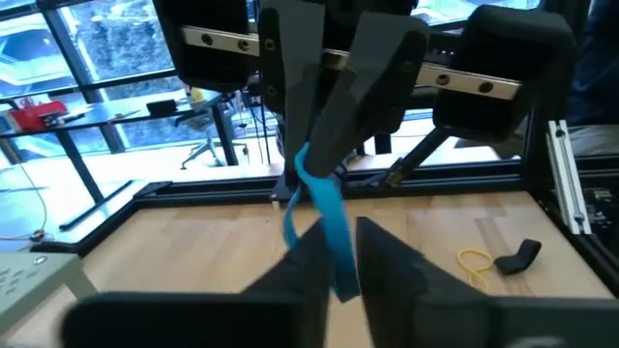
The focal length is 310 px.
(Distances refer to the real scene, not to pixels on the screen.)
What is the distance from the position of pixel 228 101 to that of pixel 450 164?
6.678 feet

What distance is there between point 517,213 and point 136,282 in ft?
1.813

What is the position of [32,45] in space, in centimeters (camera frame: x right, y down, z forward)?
(-295.1, -138.4, 327.1)

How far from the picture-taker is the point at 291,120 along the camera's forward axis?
0.118 m

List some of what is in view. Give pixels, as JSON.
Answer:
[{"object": "blue band", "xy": [338, 266]}]

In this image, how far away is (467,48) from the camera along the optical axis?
14.3cm

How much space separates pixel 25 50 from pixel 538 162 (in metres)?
4.605

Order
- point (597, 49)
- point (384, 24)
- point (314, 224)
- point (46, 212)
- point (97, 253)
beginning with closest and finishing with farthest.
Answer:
point (314, 224) → point (384, 24) → point (97, 253) → point (597, 49) → point (46, 212)

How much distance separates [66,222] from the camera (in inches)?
96.94

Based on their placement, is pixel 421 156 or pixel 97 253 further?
pixel 97 253

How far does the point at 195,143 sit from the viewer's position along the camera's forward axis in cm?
336.4

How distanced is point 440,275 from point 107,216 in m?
0.677

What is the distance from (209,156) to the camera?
3.115 meters

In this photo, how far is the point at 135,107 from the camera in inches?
80.19

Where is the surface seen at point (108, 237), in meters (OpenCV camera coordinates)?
(-0.370, 0.110, 0.564)

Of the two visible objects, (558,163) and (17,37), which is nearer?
(558,163)

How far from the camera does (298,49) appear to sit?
0.132 m

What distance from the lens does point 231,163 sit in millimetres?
2370
